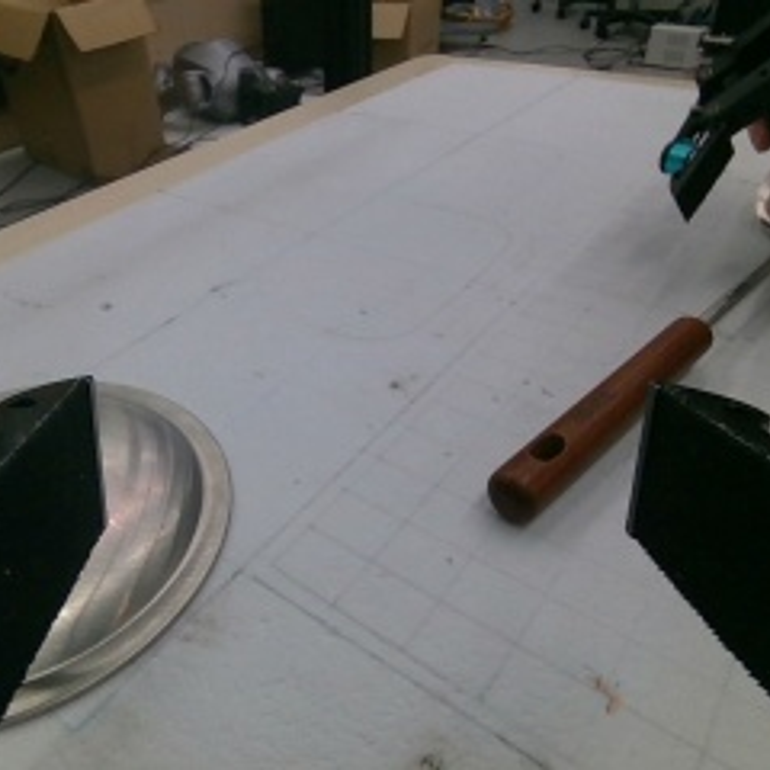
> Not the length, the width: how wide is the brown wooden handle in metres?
0.017 metres
